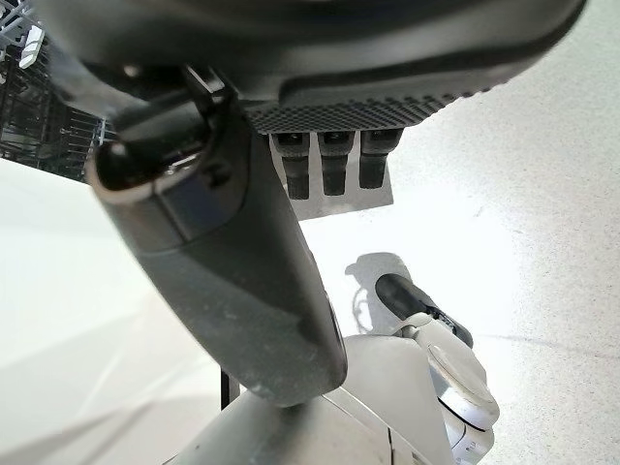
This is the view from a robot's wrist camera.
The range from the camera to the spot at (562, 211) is 54.9 cm.
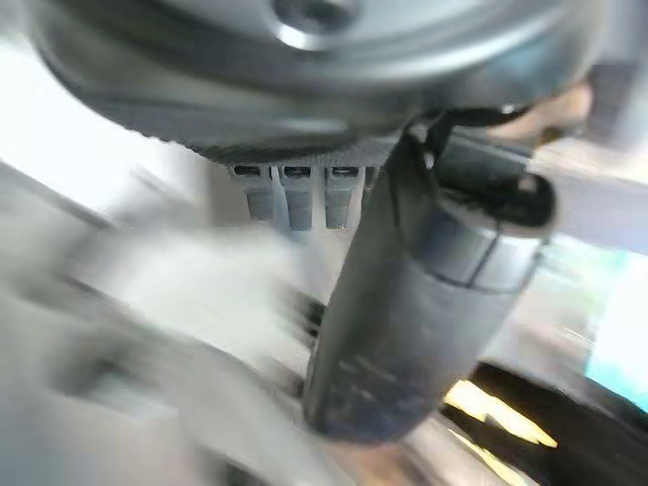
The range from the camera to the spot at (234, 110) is 4.8 cm.
